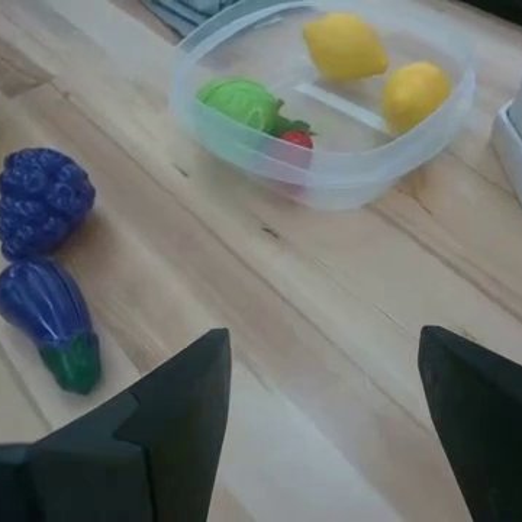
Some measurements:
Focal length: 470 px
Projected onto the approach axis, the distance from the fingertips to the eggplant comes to 0.100 m.
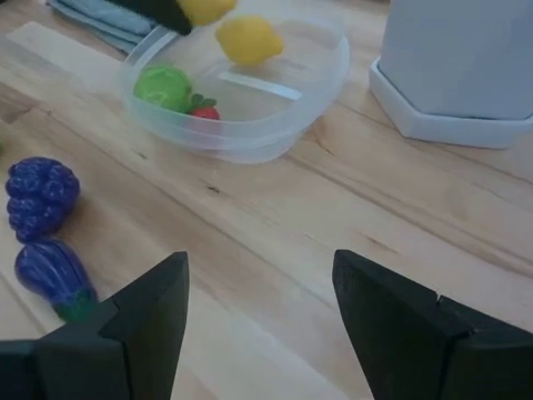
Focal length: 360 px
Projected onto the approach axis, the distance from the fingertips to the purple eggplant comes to 0.097 m.
